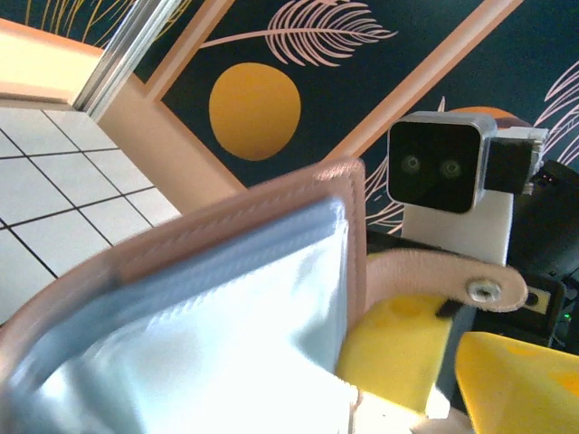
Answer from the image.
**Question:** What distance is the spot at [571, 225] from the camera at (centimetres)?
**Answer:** 19.7 centimetres

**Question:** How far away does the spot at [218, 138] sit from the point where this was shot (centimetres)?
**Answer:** 69.5 centimetres

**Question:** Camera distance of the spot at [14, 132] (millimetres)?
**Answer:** 508 millimetres

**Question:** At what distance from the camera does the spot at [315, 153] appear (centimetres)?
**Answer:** 66.2 centimetres

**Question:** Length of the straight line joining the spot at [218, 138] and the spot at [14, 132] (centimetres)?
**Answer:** 32.1 centimetres

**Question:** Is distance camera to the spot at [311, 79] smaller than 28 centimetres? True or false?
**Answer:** false

